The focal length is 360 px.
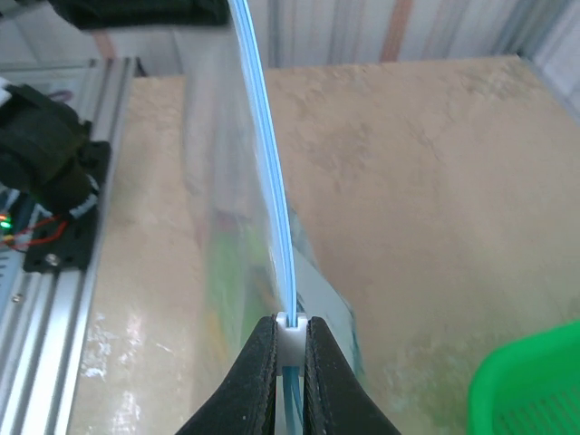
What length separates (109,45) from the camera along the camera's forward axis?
2.027 ft

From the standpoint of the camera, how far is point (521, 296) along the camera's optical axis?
0.397 metres

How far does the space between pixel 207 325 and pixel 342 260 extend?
16.7 cm

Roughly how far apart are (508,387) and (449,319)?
0.255ft

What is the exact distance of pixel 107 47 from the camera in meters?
0.620

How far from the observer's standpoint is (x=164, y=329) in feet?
1.213

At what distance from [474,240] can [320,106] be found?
0.303 m

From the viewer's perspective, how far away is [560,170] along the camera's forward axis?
0.506 meters

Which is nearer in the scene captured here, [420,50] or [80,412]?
[80,412]

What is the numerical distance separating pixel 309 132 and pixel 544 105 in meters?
0.401

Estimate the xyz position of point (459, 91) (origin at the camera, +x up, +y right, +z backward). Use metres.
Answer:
(0.211, 0.290, -0.602)

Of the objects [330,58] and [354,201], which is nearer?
[354,201]

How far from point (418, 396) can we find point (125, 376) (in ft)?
0.927

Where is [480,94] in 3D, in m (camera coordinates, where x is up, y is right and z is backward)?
(0.204, 0.326, -0.598)

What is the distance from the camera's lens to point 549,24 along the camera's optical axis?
64.0cm

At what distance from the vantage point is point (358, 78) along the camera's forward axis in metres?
0.615

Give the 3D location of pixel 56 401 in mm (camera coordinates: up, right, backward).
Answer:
(-174, -215, -329)

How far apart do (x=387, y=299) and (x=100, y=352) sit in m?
0.304

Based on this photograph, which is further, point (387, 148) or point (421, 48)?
point (421, 48)

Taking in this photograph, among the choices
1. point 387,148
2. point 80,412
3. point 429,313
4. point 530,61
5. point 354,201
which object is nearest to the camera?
point 80,412

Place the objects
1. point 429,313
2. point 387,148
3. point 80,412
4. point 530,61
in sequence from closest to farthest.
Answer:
point 80,412 < point 429,313 < point 387,148 < point 530,61

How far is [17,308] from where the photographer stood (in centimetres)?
37.8

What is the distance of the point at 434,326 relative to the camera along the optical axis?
377mm
